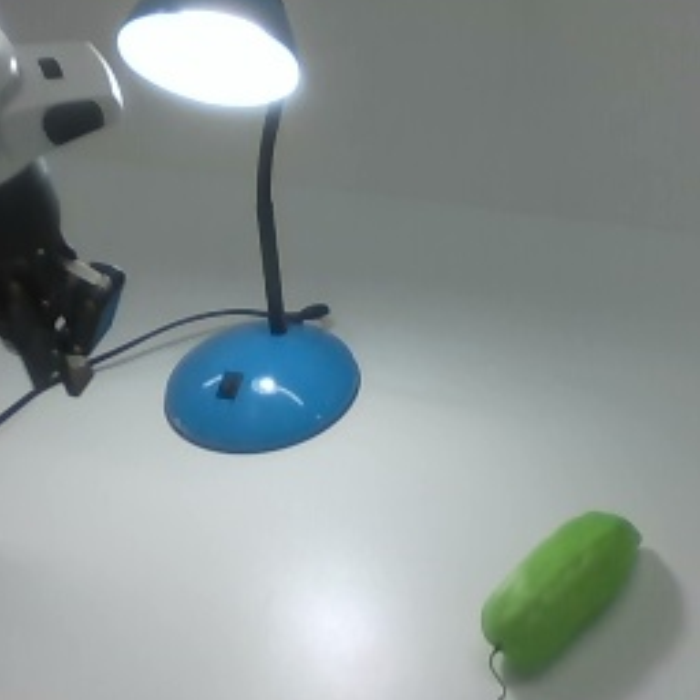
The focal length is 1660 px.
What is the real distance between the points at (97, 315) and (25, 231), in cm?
6.7
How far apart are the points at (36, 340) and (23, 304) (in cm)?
6.2
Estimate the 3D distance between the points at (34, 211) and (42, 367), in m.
0.15
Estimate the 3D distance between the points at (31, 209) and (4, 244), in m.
0.02
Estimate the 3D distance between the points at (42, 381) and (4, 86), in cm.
23.3
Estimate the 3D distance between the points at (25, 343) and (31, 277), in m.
0.07
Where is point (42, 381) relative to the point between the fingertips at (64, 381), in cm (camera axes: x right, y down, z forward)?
-1.3, 0.0, -0.3
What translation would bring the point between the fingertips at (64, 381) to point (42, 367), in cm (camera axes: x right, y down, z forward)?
-1.2, -0.9, -0.5
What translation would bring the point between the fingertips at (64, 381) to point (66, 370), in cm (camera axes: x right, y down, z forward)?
0.6, -0.9, -2.9
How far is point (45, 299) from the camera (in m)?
0.95
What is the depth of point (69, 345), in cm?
97.7
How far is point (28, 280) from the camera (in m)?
0.94
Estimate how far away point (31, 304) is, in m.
0.94
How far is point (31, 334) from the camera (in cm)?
100.1
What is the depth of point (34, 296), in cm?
94.3
